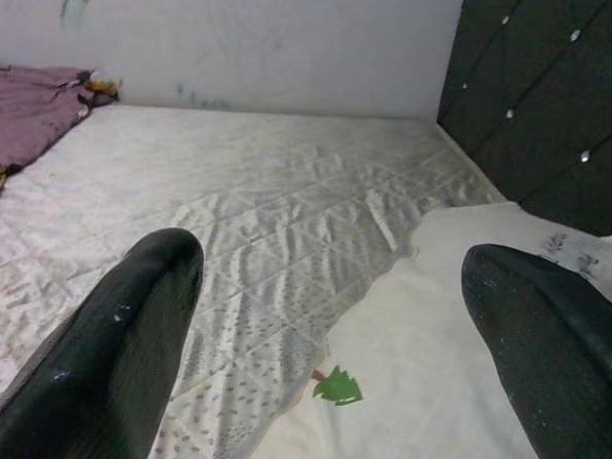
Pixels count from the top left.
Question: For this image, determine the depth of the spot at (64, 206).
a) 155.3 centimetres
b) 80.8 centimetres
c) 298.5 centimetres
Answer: b

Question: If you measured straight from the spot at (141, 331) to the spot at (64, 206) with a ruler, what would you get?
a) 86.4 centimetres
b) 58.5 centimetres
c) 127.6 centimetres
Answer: a

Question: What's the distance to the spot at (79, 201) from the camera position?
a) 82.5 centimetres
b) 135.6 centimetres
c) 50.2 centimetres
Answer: a

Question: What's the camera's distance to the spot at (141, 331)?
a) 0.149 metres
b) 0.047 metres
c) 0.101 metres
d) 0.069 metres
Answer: d

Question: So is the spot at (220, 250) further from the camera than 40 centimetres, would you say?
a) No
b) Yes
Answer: b

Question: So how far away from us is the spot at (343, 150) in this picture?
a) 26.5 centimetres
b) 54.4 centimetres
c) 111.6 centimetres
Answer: c

